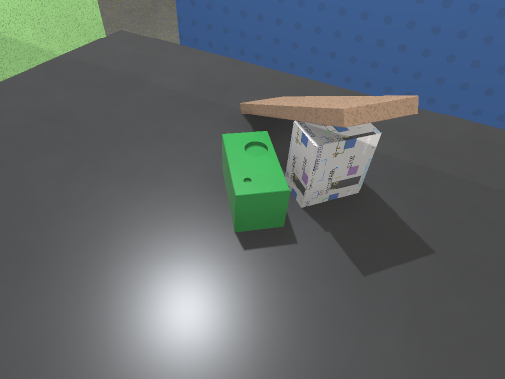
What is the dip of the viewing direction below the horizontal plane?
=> 44°
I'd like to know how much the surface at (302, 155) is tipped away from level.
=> 90°
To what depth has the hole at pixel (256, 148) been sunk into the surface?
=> 0.5 cm
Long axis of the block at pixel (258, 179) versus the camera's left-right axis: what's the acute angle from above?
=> 79°
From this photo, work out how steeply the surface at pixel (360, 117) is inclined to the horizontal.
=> 62°
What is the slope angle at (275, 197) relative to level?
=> 89°
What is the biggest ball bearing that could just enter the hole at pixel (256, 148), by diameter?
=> 2.5 cm
